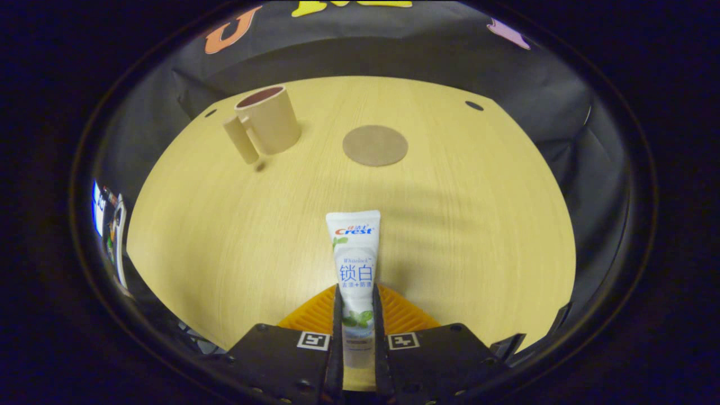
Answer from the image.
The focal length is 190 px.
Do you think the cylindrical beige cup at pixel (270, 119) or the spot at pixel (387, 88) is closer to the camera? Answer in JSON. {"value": "cylindrical beige cup at pixel (270, 119)"}
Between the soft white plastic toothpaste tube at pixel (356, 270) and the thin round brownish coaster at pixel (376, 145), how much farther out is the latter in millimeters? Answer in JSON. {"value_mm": 113}
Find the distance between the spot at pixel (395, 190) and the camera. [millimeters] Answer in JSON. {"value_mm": 208}
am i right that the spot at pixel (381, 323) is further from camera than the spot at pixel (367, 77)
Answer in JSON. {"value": false}
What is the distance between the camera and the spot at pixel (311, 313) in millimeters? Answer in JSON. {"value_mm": 93}
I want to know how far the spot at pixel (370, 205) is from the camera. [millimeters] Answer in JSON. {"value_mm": 199}
